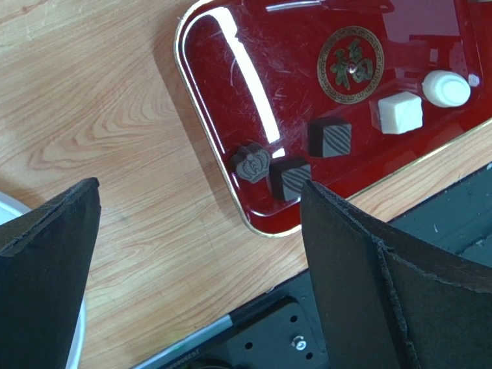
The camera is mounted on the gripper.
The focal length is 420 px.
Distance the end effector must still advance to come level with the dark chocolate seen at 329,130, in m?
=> About 0.109 metres
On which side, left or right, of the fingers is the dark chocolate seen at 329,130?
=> Right
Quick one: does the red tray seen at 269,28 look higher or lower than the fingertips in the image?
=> Higher
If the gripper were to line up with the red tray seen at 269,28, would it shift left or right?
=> Right
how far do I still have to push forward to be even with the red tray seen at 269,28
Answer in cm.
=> About 15.4 centimetres
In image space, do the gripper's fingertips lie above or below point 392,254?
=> Above
